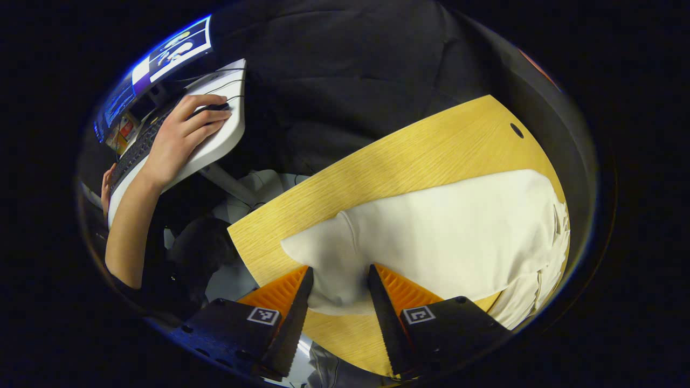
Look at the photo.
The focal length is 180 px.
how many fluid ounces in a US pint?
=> There are 16 US fluid ounces in a US pint.
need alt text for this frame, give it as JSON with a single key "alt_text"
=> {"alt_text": "Fisheye view of a gripper with orange fingers over pale fabric on a wooden tabletop, with a person using a computer at the left"}
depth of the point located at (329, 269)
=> About 13.4 cm
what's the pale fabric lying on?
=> It's lying on a light wooden tabletop.
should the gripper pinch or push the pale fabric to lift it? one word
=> Pinch
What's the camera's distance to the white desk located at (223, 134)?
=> About 16.6 cm
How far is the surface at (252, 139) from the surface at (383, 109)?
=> About 66.7 cm
